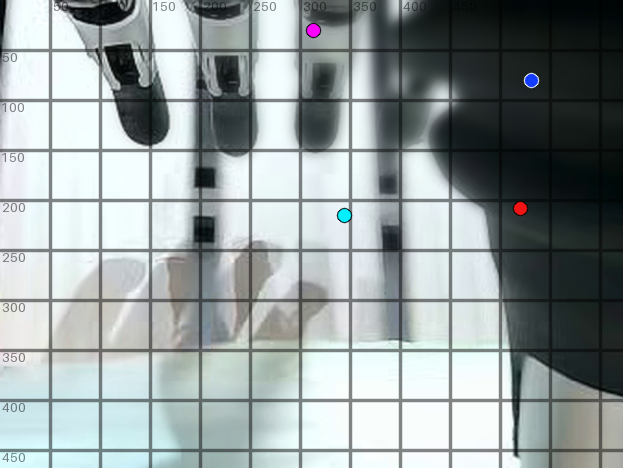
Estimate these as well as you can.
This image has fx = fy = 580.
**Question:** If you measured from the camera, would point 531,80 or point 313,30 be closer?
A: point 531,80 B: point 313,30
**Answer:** A

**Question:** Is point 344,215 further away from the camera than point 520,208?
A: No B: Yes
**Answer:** B

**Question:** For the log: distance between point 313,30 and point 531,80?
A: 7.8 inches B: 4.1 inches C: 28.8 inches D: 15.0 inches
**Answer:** B

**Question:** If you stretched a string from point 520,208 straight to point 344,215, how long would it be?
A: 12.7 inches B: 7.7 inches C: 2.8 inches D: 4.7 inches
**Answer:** B

